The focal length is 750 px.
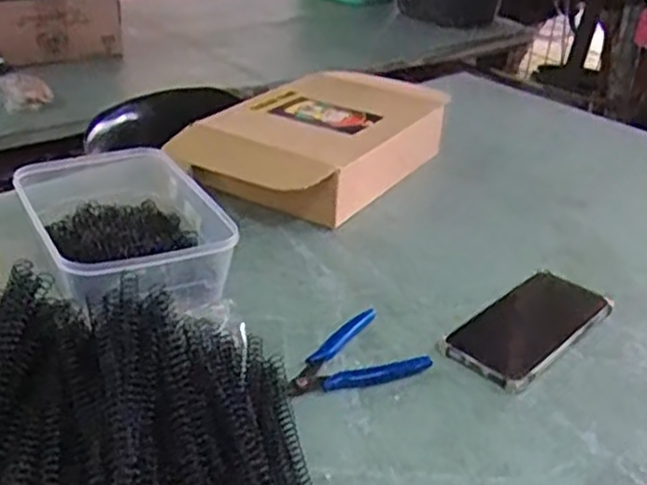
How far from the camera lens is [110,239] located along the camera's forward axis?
0.69 meters

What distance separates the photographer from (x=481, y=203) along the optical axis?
0.92 metres

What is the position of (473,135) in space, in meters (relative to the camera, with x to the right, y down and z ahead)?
(0.229, -0.163, 1.144)

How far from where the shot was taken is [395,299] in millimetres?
725

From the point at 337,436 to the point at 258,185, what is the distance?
0.36 meters

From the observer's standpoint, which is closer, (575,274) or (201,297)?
(201,297)

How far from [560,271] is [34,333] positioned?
1.706ft

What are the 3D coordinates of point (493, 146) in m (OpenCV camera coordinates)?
(0.251, -0.142, 1.110)

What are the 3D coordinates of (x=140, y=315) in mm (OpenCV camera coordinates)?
(-131, 52, 534)

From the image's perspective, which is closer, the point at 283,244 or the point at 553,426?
the point at 553,426

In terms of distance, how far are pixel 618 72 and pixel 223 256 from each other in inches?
78.56

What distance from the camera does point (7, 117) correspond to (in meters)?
1.60

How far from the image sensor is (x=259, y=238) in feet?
2.70

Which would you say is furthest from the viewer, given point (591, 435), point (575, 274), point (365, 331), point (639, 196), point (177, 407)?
point (639, 196)

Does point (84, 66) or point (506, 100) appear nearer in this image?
point (506, 100)

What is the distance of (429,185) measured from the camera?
37.90 inches

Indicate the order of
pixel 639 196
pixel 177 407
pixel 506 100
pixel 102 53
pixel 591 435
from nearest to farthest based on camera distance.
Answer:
pixel 177 407, pixel 591 435, pixel 639 196, pixel 506 100, pixel 102 53

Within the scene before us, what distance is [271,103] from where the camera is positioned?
100.5 cm

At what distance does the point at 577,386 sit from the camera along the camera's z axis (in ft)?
2.04

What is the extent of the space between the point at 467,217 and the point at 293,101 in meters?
0.30

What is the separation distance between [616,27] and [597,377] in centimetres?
205.8

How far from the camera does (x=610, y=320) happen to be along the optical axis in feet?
2.33

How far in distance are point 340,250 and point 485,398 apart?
252 millimetres
